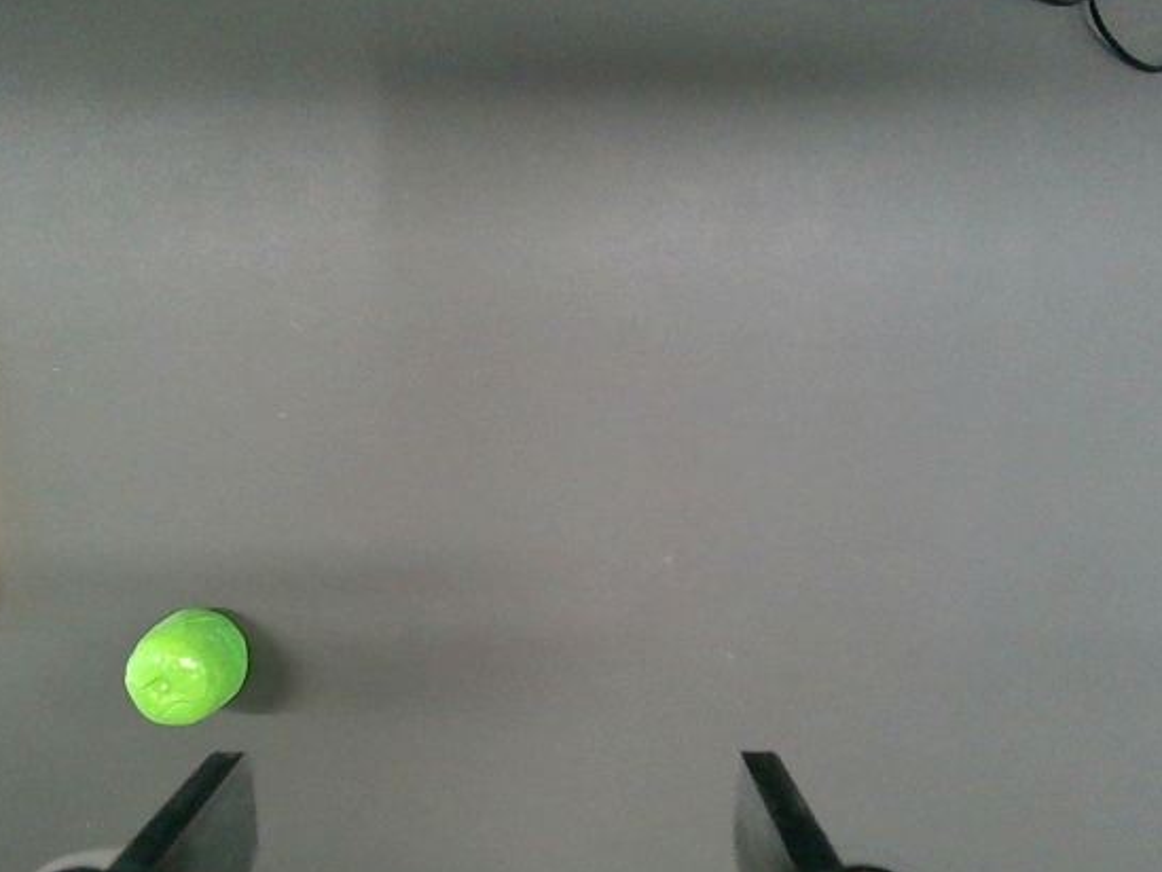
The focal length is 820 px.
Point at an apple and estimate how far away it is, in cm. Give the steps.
Pixel: (189, 665)
Edge pixels: (158, 622), (216, 711)
Size in pixels = sqrt((216 - 158)^2 + (711 - 622)^2) = 106 px
Real size: about 7.4 cm
Distance = focal length * real size / size in pixels = 820 * 7.4 / 106 = 57.2 cm
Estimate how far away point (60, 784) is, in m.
0.638
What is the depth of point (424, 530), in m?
0.591
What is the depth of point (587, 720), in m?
0.616
